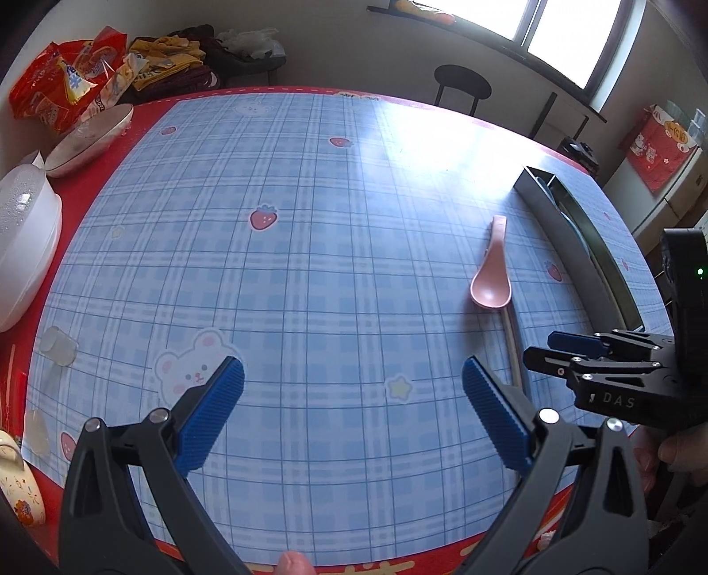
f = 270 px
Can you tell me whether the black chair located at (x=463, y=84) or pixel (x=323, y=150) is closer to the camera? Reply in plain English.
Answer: Pretty sure it's pixel (x=323, y=150).
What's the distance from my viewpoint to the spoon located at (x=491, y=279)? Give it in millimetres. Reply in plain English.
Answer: I'd estimate 221 millimeters.
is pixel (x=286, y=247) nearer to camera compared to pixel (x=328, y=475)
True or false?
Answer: False.
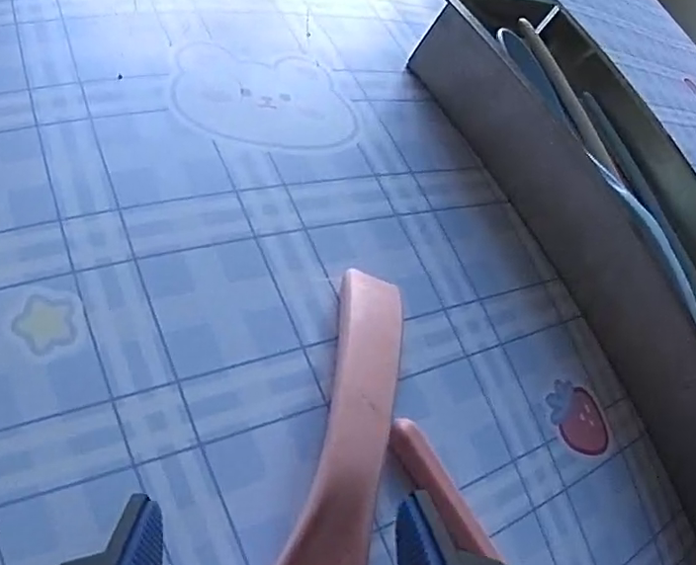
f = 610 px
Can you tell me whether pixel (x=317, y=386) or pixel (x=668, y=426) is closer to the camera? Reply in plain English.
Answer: Pretty sure it's pixel (x=317, y=386).
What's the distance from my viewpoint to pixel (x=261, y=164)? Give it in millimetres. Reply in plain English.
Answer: I'd estimate 185 millimeters.
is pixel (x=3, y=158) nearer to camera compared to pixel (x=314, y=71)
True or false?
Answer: True.
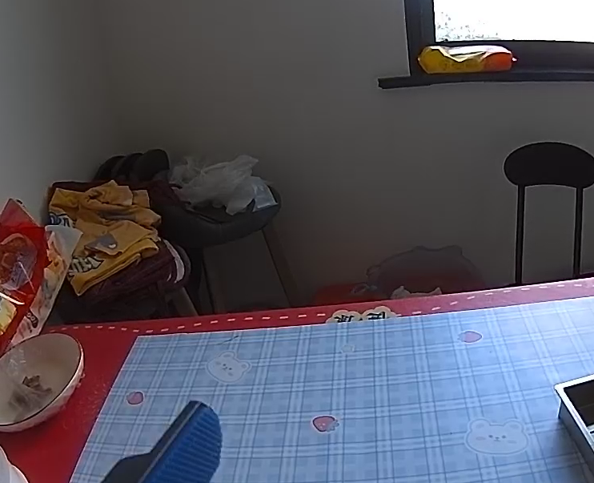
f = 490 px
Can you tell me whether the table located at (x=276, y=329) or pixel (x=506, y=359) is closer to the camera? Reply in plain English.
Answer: Pretty sure it's pixel (x=506, y=359).
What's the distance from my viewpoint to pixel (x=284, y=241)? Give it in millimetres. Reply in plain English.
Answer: I'd estimate 1482 millimeters.
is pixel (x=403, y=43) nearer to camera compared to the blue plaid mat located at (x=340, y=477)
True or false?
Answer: False.
